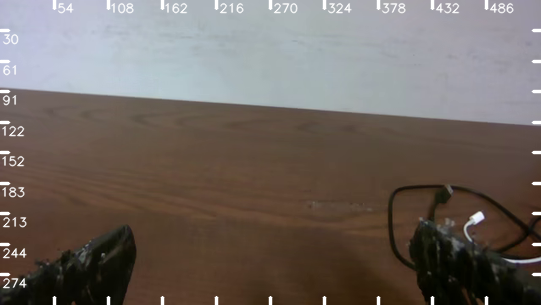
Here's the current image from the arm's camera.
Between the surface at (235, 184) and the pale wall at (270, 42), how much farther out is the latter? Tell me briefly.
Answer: That's about 6.6 inches.
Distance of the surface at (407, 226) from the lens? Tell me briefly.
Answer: Maybe 13.0 inches.
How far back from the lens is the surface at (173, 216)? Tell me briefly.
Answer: It's about 13.0 inches away.
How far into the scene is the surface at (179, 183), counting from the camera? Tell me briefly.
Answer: Looks like 15.0 inches.
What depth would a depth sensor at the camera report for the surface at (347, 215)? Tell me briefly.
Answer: It's roughly 13.5 inches from the lens.
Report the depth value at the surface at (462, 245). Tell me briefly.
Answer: 2.9 inches from the camera.
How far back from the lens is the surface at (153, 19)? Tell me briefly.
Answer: 21.9 inches or so.
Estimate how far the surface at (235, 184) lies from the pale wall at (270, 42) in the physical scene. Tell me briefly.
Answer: About 12.5 inches, straight-line.
